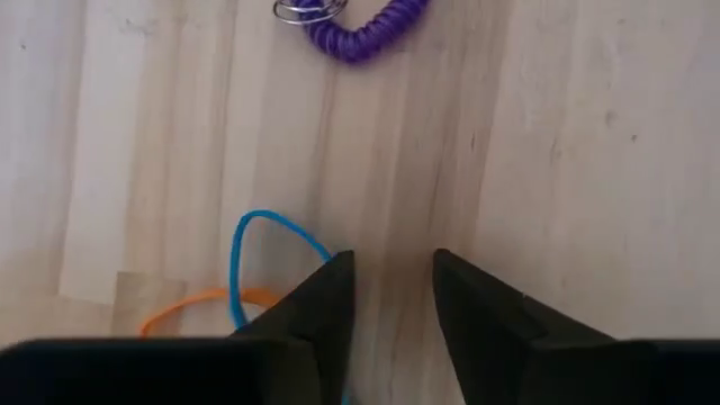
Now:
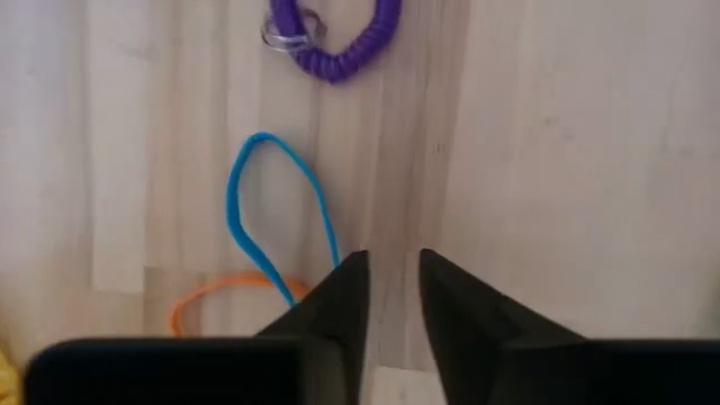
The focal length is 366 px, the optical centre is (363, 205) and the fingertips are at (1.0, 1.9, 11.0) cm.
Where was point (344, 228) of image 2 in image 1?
[357, 237]
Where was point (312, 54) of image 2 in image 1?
[328, 29]
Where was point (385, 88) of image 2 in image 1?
[412, 73]
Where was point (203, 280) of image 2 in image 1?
[183, 292]
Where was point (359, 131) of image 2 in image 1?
[381, 121]
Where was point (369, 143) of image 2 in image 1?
[389, 137]
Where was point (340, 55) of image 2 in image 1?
[360, 30]
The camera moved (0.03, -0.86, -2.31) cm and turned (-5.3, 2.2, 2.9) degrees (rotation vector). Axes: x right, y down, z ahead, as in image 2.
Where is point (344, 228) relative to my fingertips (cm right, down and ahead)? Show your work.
In image 1: (357, 237)
Lens distortion: small
Corrected for the turn = (357, 237) rotated by (5.3, -2.2, -2.9) degrees = (344, 204)
Shift in y = 204 - 228 = -24 px
Pixels from centre = 204 - 205 = -1 px
Depth = (focal length * move down - pixels from centre * move ahead) / shift = (366 * (-0.86) - (-1) * (-2.31)) / (-24) = (-314.76 - 2.31) / (-24) = -317.07 / (-24) = 13.2 cm
Right of the camera = (x - centre x) * depth / focal length = (344 - 363) * 13.2 / 366 = -0.7 cm
Down from the camera = (y - centre y) * depth / focal length = (228 - 205) * 13.2 / 366 = 0.8 cm
Offset = (right, down, depth) - fingertips = (-0.7, 0.8, 13.2) - (1.0, 1.9, 11.0) = (-1.7, -1.1, 2.2) cm
Between the fingers? no
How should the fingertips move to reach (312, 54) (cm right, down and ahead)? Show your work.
In image 1: (328, 29)
Lens distortion: small
Corrected for the turn = (328, 29) rotated by (5.3, -2.2, -2.9) degrees = (301, -13)
Shift in y = -13 - 54 = -67 px
Pixels from centre = -13 - 205 = -218 px
Depth = (focal length * move down - pixels from centre * move ahead) / shift = (366 * (-0.86) - (-218) * (-2.31)) / (-67) = (-314.76 - 503.58) / (-67) = -818.34 / (-67) = 12.2 cm
Right of the camera = (x - centre x) * depth / focal length = (312 - 363) * 12.2 / 366 = -1.7 cm
Down from the camera = (y - centre y) * depth / focal length = (54 - 205) * 12.2 / 366 = -5.0 cm
Offset = (right, down, depth) - fingertips = (-1.7, -5.0, 12.2) - (1.0, 1.9, 11.0) = (-2.7, -6.9, 1.2) cm
Between the fingers? no
